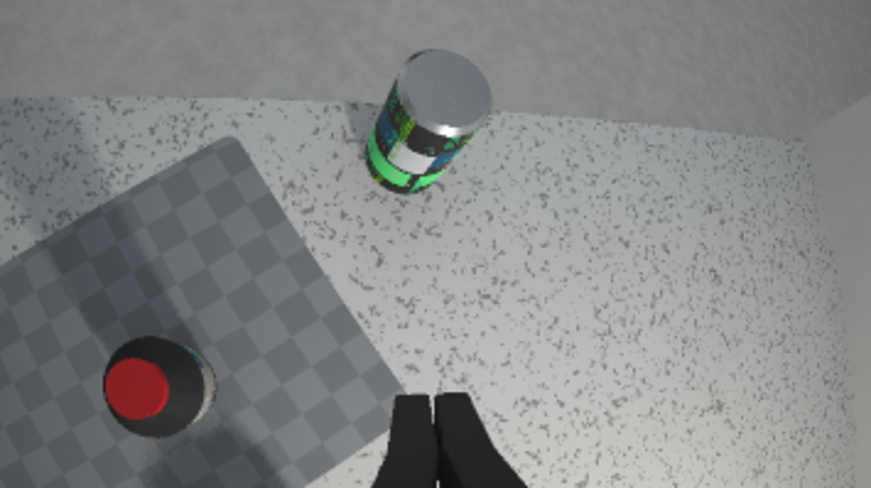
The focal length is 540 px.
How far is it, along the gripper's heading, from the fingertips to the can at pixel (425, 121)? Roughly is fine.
23 cm in the pointing direction.
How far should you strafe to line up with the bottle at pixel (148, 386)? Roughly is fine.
Looks like 12 cm to the left.
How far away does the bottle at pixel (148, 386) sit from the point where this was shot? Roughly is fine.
23 cm, roughly.
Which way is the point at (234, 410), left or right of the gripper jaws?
Left!
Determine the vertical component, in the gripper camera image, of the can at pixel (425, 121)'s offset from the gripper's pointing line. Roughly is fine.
6 cm up relative to the gripper axis.
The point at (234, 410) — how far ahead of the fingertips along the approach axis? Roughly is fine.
Close to 23 cm.
